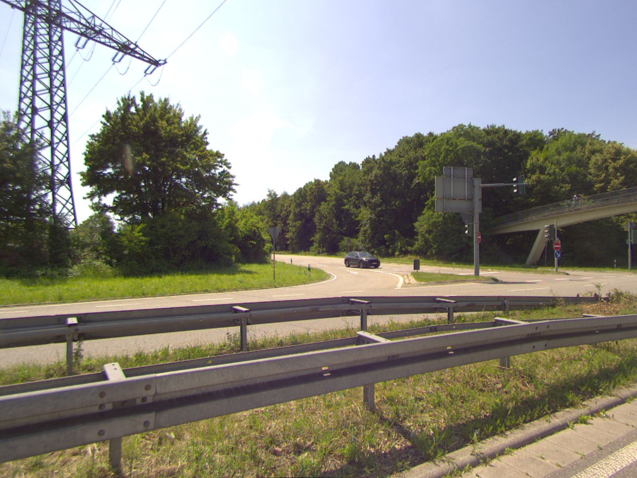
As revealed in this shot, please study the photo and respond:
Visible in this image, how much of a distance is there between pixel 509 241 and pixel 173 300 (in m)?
56.1

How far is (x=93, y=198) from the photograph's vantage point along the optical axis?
28.2 m

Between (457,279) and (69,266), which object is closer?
(69,266)

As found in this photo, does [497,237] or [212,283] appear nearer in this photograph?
[212,283]

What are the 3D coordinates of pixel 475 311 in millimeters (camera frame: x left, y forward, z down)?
(-3340, 8489, 1481)

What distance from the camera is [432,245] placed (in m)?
56.3

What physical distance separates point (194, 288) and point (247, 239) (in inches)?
805

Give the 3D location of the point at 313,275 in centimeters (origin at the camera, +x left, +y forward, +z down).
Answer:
(34, 2488, 222)

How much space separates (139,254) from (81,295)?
8718 mm

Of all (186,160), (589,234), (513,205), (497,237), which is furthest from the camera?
(497,237)

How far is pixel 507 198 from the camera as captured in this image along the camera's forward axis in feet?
190

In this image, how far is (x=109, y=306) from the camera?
10616 mm

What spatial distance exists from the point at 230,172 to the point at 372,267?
1502cm

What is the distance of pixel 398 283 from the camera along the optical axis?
1816 centimetres

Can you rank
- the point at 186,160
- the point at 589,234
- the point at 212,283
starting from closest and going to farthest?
the point at 212,283 < the point at 186,160 < the point at 589,234

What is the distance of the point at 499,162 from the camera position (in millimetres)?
56330

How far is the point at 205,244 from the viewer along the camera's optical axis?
25538 mm

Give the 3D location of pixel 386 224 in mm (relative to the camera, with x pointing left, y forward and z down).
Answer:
(-12096, 70394, -2501)

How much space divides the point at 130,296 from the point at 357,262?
29.5m

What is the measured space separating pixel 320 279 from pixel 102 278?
11.6 meters

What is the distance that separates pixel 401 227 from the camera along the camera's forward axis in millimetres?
66443

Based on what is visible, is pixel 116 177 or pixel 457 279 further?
pixel 116 177

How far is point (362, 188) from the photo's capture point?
7616 cm
